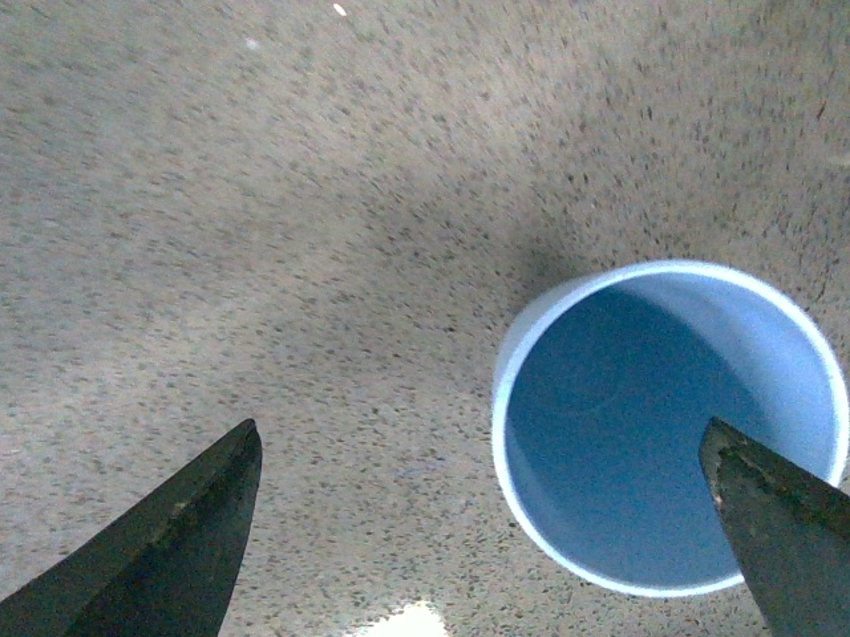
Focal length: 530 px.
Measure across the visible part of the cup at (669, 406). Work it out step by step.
Real size ≈ 7.1 cm
Edge pixels: (666, 262), (674, 596)
Size in pixels = √((674 - 666)² + (596 - 262)²) = 334 px
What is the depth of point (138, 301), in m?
0.235
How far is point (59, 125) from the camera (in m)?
0.235
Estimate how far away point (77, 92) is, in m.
0.234
